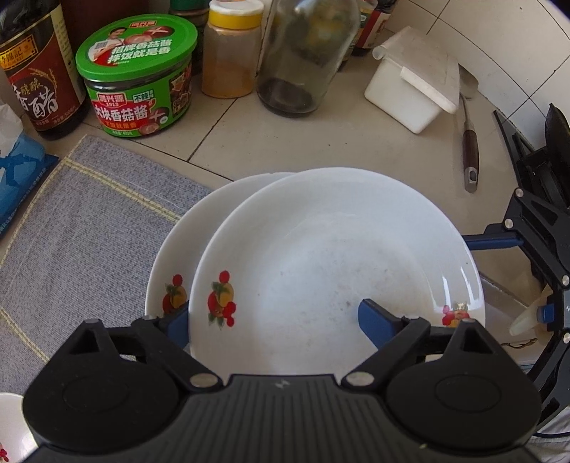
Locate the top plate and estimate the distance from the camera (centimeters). x=335, y=256, 16.4 cm
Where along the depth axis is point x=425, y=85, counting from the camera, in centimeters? 21.6
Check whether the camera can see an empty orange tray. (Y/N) N
